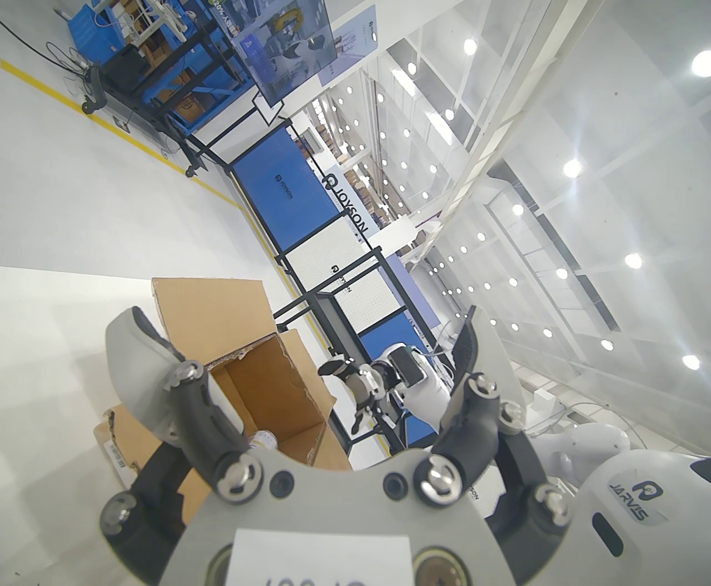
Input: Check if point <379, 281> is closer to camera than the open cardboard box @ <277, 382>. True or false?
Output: False.
